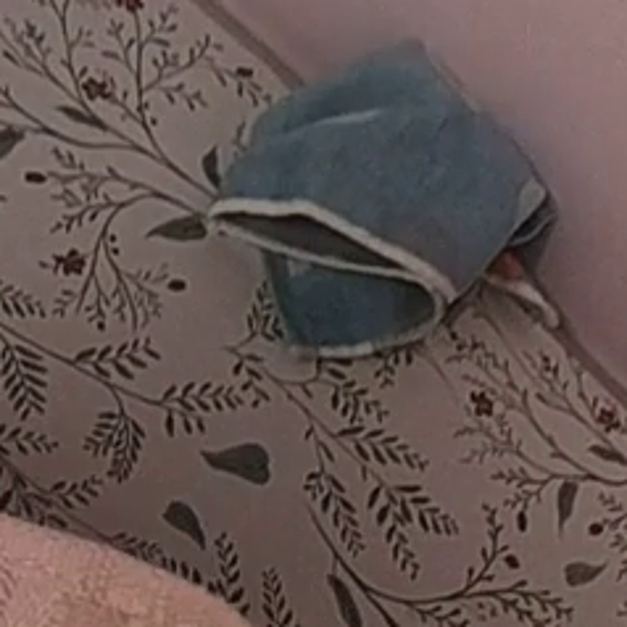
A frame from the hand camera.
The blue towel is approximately 14.2 cm in width.
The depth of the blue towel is 41.4 cm.
